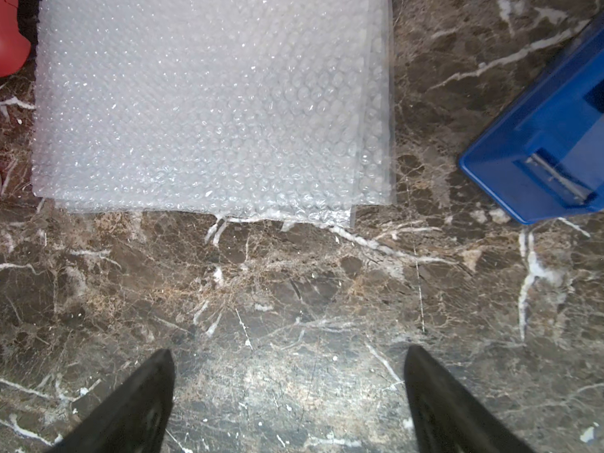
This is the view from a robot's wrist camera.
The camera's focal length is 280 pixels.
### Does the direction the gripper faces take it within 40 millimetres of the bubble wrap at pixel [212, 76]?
no

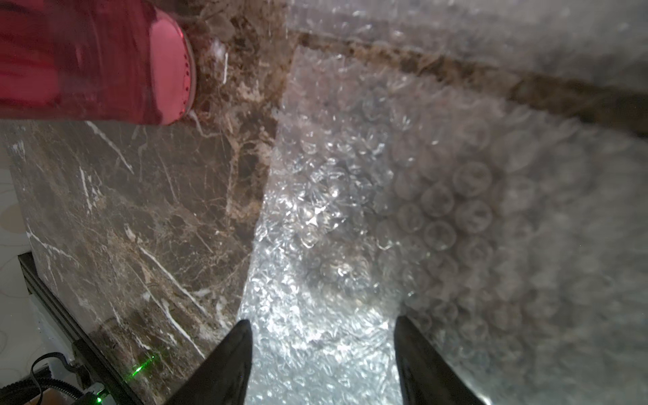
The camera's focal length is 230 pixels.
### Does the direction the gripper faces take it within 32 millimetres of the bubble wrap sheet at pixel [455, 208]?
no

